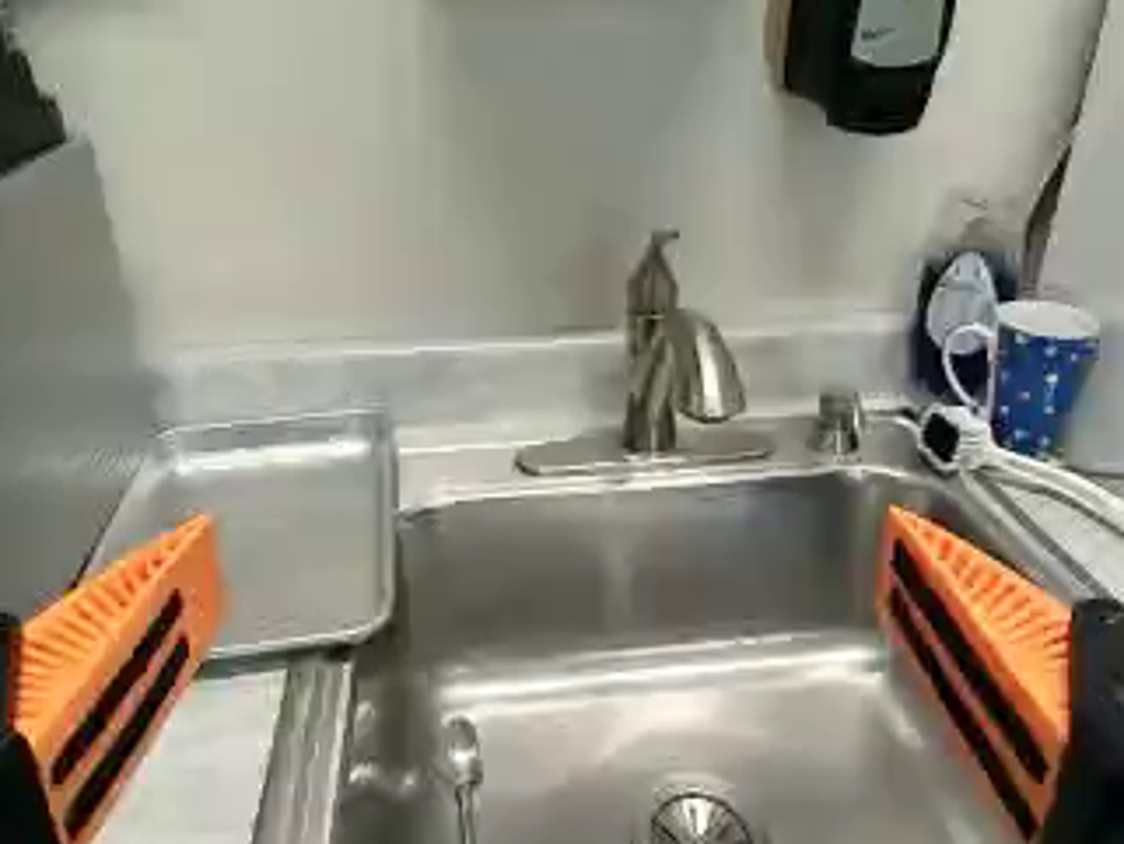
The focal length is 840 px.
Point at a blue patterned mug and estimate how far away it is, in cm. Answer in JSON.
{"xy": [1045, 344], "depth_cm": 75.6}
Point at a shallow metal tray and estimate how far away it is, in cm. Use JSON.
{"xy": [295, 492], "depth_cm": 77.7}
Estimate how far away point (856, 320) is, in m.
0.920
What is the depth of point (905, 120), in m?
0.740
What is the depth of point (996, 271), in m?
0.834
